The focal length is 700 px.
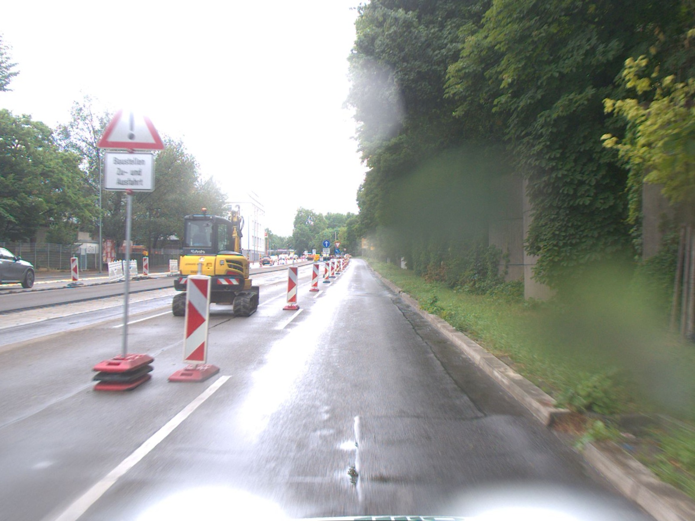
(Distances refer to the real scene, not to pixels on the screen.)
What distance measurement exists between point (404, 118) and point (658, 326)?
11.7 meters

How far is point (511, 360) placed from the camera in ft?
31.8

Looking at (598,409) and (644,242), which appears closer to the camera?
(598,409)

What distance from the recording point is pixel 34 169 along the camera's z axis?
56110 mm

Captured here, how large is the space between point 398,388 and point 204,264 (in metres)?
10.8

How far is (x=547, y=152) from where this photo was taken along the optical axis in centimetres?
1617

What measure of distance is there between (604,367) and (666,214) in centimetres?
682

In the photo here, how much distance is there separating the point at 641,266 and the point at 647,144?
3939mm

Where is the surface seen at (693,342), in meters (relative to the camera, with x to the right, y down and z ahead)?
(5.19, 1.17, 10.34)

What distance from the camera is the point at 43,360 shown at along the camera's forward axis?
1040 centimetres

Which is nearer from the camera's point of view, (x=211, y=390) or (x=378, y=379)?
(x=211, y=390)

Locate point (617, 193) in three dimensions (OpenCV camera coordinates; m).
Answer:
(6.22, -1.46, 15.94)

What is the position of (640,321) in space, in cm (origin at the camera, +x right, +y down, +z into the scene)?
(559, 110, 1319)

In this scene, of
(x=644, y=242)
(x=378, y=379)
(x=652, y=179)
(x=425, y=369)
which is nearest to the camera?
(x=378, y=379)

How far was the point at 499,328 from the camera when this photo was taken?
1192 centimetres

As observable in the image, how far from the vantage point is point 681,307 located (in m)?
11.4

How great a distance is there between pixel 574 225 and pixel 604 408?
10.5 metres

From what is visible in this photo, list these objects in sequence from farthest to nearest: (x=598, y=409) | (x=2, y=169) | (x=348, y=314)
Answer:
(x=2, y=169) → (x=348, y=314) → (x=598, y=409)

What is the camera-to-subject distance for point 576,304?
17.1 meters

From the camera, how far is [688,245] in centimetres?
1107

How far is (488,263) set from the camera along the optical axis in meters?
26.4

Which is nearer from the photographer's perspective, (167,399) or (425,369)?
(167,399)

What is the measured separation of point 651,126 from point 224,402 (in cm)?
878
